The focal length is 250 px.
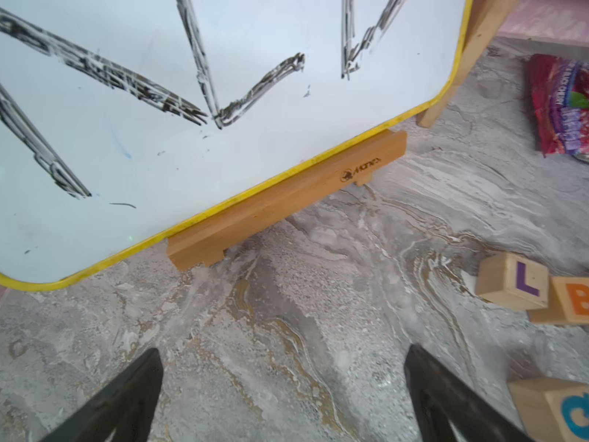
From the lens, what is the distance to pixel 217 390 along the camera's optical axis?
0.18 meters

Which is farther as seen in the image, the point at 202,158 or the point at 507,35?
the point at 507,35

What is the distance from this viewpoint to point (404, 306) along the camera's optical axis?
20.6cm

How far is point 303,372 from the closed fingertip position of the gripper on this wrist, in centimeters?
10.7

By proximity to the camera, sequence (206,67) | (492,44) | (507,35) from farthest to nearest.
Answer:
(507,35) → (492,44) → (206,67)

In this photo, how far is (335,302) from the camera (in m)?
0.20

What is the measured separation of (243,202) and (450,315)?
0.600ft

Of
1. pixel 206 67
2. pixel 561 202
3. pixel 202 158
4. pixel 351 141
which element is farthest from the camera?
pixel 561 202

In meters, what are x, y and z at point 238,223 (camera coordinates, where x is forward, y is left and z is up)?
(0.165, 0.038, -0.002)

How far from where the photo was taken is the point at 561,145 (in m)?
0.24

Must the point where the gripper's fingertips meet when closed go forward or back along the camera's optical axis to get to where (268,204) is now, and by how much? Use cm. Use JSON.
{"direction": "forward", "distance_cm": 7.2}

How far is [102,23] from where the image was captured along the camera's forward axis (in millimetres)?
102

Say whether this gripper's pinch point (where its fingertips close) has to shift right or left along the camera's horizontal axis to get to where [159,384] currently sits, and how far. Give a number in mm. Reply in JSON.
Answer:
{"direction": "left", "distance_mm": 48}

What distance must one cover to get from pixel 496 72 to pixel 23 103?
430 millimetres

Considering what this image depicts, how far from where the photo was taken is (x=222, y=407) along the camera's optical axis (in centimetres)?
17.7

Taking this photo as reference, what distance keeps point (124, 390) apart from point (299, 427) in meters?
0.14

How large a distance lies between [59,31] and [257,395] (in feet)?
0.72

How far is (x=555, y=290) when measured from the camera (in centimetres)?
18.4

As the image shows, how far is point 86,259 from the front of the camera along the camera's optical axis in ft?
0.50

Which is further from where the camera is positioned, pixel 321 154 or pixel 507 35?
pixel 507 35

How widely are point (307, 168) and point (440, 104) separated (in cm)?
15.6

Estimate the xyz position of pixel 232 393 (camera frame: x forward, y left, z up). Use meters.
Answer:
(0.180, 0.046, -0.117)

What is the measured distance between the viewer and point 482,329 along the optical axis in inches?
7.88

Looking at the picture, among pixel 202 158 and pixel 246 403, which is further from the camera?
pixel 246 403

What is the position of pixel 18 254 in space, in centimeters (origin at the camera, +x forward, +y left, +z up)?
(13.4, 15.7, -1.8)

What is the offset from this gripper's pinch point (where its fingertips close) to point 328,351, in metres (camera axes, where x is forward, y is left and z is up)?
(0.096, -0.029, -0.044)

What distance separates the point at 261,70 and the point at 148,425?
0.16 meters
